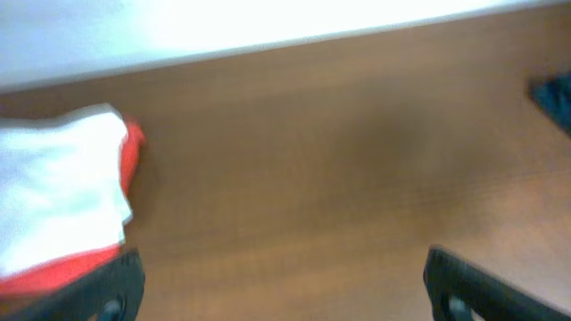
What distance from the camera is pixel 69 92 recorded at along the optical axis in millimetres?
548

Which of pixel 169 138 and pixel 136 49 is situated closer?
pixel 169 138

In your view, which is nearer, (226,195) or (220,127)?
(226,195)

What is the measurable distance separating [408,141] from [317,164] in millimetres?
159

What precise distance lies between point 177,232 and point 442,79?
0.538m

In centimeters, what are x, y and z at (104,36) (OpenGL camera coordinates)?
(-34.3, 23.5, -53.9)

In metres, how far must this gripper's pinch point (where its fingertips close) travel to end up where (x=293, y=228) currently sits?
0.322

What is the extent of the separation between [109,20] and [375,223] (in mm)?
574

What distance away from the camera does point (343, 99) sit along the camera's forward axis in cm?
52.7

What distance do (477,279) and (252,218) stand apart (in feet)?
1.203

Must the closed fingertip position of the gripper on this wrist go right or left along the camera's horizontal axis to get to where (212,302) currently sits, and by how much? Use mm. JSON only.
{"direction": "left", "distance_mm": 93}

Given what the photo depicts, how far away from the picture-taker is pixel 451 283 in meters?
0.080

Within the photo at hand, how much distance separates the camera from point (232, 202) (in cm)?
43.2

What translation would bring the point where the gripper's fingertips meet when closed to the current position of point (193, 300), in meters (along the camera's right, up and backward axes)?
(-0.119, -0.144, -0.271)

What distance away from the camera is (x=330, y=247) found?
1.303ft

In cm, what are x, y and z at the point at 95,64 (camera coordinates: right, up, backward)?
(-38.1, 19.3, -57.2)

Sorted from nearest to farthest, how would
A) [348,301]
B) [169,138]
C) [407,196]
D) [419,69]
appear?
1. [348,301]
2. [407,196]
3. [169,138]
4. [419,69]

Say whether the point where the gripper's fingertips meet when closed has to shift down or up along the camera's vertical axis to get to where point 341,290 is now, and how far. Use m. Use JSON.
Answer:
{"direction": "down", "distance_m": 0.132}

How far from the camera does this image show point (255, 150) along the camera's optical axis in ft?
1.566

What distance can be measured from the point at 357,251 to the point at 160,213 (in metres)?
0.288

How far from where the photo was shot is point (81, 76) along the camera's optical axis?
56.8 cm

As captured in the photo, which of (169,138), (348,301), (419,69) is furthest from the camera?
(419,69)

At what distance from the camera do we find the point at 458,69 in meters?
0.560

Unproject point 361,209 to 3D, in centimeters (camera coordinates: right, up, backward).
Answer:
(10.9, -7.1, -42.3)

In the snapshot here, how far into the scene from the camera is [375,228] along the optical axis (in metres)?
0.409

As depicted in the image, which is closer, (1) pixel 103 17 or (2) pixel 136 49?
(1) pixel 103 17

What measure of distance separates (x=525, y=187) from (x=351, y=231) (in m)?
0.279
